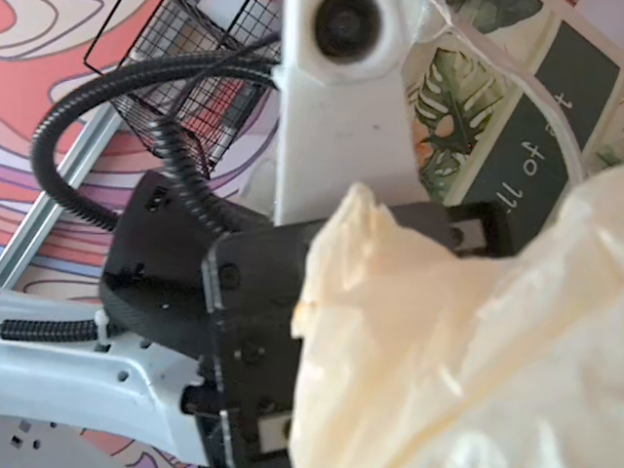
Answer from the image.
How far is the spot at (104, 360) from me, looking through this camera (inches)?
13.3
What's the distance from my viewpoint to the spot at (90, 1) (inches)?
28.2
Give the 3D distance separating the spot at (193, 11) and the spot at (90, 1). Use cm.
15.5
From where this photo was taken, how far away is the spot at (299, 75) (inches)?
7.6
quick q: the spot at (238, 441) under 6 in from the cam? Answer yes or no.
no
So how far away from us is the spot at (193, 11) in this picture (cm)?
63.9
